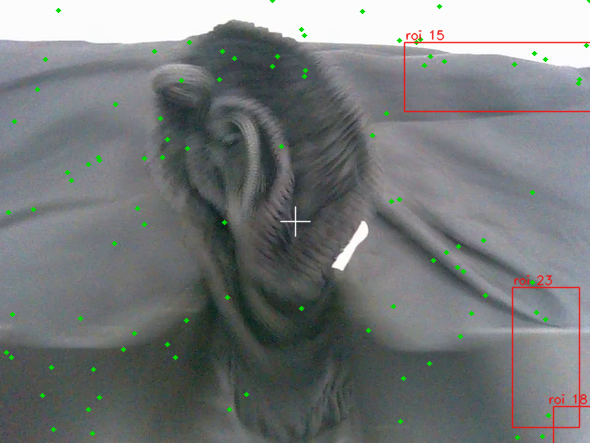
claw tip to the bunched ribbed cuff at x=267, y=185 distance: 3 centimetres
